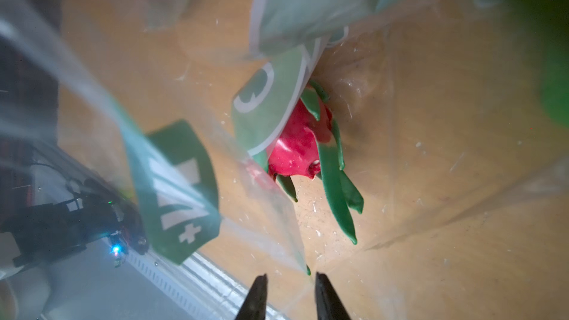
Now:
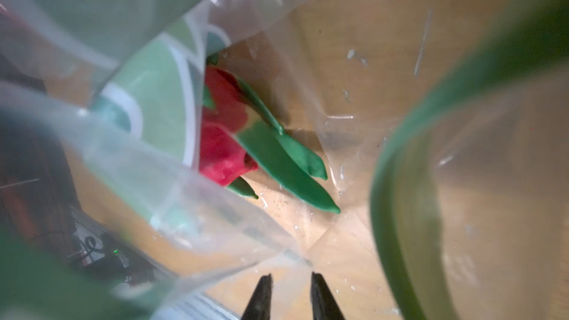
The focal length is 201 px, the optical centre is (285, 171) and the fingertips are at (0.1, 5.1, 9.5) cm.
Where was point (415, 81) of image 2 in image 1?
[449, 176]
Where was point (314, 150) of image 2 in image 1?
[360, 191]
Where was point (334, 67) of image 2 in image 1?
[405, 147]
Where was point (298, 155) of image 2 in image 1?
[346, 189]
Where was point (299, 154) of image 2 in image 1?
[347, 189]
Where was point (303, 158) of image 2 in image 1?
[349, 193]
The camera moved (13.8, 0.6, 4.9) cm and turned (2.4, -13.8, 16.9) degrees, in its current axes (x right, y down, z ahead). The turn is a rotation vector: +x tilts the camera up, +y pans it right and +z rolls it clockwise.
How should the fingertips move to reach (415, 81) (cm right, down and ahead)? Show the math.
In image 1: (449, 176)
Lens distortion: small
With the camera's turn undone = (449, 176) rotated by (-2.4, 13.8, -16.9) degrees = (544, 117)
Shift in x = 544 - 415 = 129 px
Pixels from centre = 544 - 285 = 259 px
Depth = (focal length * move right - pixels from centre * move ahead) / shift = (201 * 13.8 - 259 * 4.9) / 129 = (2773.8 - 1269.1) / 129 = 1504.7 / 129 = 11.7 cm
Right of the camera ~ 7.6 cm
Down from the camera ~ -4.9 cm
From the fingertips = (right, down, depth) - fingertips = (7.6, -4.9, 11.7) - (0.1, 5.1, 9.5) = (7.5, -10.0, 2.2) cm
Between the fingers? no
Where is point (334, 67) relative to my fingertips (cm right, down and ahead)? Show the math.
In image 1: (405, 147)
Lens distortion: small
With the camera's turn undone = (405, 147) rotated by (-2.4, 13.8, -16.9) degrees = (467, 103)
Shift in x = 467 - 334 = 133 px
Pixels from centre = 467 - 285 = 182 px
Depth = (focal length * move right - pixels from centre * move ahead) / shift = (201 * 13.8 - 182 * 4.9) / 133 = (2773.8 - 891.8) / 133 = 1882 / 133 = 14.2 cm
Right of the camera ~ 3.4 cm
Down from the camera ~ -6.8 cm
From the fingertips = (right, down, depth) - fingertips = (3.4, -6.8, 14.2) - (0.1, 5.1, 9.5) = (3.3, -11.9, 4.7) cm
Between the fingers? no
